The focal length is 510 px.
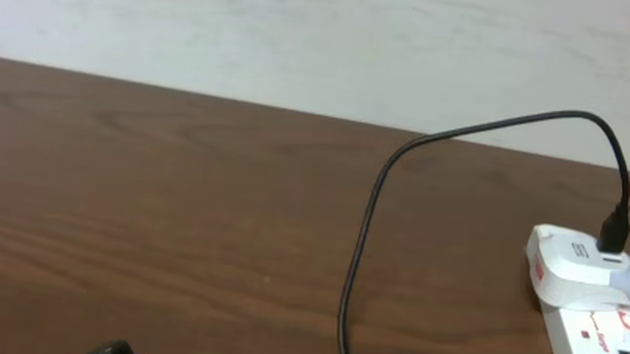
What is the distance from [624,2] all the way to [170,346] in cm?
54.0

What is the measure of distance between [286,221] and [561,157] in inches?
14.71

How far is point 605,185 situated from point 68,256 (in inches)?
21.15

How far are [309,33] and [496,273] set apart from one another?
0.35 m

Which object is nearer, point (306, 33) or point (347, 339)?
point (347, 339)

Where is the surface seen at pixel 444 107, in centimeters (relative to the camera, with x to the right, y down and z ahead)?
(15.7, -8.4, 60.2)

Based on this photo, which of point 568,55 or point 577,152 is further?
point 577,152

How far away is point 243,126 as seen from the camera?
0.59 m

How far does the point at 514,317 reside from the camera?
13.80 inches

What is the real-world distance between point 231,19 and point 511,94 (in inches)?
13.31

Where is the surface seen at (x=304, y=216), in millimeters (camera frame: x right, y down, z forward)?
(-7, 34, 442)

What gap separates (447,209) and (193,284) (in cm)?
24.2

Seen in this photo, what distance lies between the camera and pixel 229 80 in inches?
25.46

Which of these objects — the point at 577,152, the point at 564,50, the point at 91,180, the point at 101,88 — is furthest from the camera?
the point at 101,88

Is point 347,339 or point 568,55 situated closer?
point 347,339

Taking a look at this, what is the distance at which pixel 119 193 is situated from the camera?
17.73 inches

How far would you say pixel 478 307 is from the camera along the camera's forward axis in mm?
358

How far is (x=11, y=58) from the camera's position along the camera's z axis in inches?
27.43

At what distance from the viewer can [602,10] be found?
0.51 meters

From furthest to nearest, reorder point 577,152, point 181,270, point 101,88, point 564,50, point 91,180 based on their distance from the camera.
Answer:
point 101,88 → point 577,152 → point 564,50 → point 91,180 → point 181,270

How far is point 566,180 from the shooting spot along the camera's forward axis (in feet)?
1.80

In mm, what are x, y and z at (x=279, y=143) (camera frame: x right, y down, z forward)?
(-36, -36, 562)

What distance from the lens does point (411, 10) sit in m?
0.56
